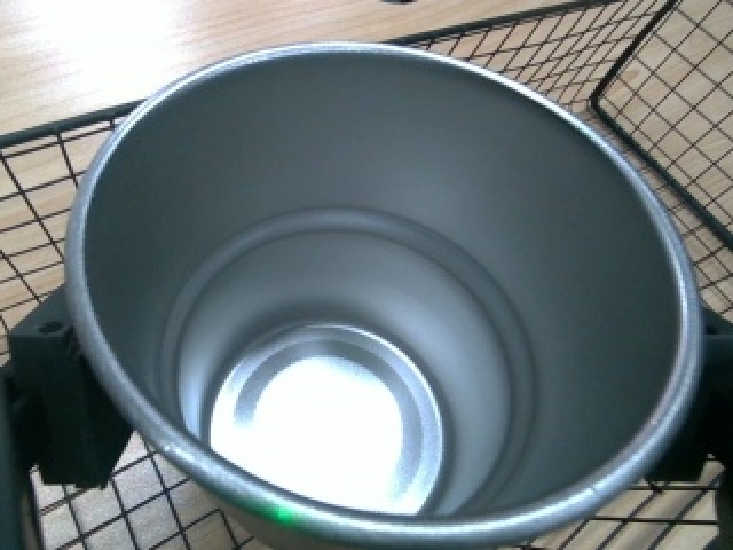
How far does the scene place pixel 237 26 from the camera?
0.263 metres

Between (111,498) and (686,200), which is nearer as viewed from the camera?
(111,498)

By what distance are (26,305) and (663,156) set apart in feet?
1.026

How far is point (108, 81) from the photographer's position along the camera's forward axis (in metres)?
0.225

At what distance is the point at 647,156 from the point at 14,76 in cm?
31.7

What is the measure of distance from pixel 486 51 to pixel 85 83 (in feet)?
0.721

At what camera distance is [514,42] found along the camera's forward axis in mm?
309

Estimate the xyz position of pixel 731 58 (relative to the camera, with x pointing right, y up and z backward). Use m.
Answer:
(0.240, 0.143, -0.350)

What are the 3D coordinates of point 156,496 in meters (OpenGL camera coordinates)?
(-0.064, -0.068, -0.146)

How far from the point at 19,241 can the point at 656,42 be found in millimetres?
384

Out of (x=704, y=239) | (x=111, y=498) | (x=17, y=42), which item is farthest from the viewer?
(x=704, y=239)

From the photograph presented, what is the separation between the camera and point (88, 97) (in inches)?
8.58

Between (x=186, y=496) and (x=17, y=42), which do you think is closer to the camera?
(x=186, y=496)

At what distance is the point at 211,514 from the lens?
0.148 m

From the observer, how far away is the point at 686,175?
0.280 m

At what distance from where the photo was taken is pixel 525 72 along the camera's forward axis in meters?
0.292

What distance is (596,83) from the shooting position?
299mm

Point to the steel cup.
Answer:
(374, 299)
